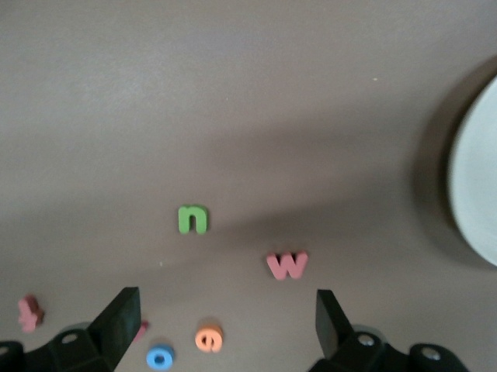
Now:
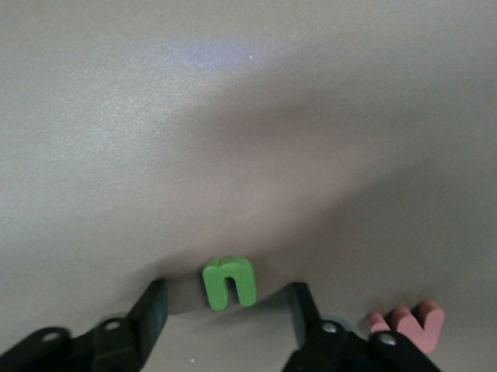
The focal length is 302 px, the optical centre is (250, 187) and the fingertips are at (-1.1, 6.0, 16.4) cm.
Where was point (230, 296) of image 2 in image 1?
[191, 226]
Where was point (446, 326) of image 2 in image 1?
[307, 264]
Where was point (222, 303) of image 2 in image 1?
[186, 230]
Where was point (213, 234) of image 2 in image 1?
[188, 190]
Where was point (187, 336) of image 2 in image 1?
[160, 247]
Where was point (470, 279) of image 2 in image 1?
[326, 241]
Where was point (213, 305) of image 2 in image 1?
[180, 230]
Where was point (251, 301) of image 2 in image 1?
[203, 232]
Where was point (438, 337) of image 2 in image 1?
[302, 270]
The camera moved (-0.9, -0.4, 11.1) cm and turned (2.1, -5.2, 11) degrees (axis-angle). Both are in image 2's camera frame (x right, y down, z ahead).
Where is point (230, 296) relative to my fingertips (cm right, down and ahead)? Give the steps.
Match in image 1: (191, 226)
Lens distortion: small
Corrected for the turn = (191, 226) rotated by (-2.1, 5.2, -11) degrees = (228, 245)
Shift in y = 245 - 296 = -51 px
Pixels from centre = 245 - 187 = 58 px
Depth = (focal length * move down - pixels from centre * move ahead) / shift = (302 * (-0.4) - 58 * 11.1) / (-51) = (-120.8 - 643.8) / (-51) = -764.6 / (-51) = 15.0 cm
Right of the camera = (x - centre x) * depth / focal length = (230 - 250) * 15.0 / 302 = -1.0 cm
Down from the camera = (y - centre y) * depth / focal length = (296 - 187) * 15.0 / 302 = 5.4 cm
Offset = (right, down, depth) - fingertips = (-1.0, 5.4, 15.0) - (-1.1, 6.0, 16.4) = (0.1, -0.6, -1.4) cm
Between the fingers? yes
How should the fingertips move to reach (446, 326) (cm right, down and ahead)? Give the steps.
Match in image 1: (307, 264)
Lens distortion: small
Corrected for the turn = (307, 264) rotated by (-2.1, 5.2, -11) degrees = (352, 262)
Shift in x = 352 - 446 = -94 px
Pixels from centre = 352 - 250 = 102 px
Depth = (focal length * move right - pixels from centre * move ahead) / shift = (302 * (-0.9) - 102 * 11.1) / (-94) = (-271.8 - 1132.2) / (-94) = -1404 / (-94) = 14.9 cm
Right of the camera ~ 9.8 cm
Down from the camera ~ 7.0 cm
Offset = (right, down, depth) - fingertips = (9.8, 7.0, 14.9) - (-1.1, 6.0, 16.4) = (10.9, 1.0, -1.5) cm
Between the fingers? no
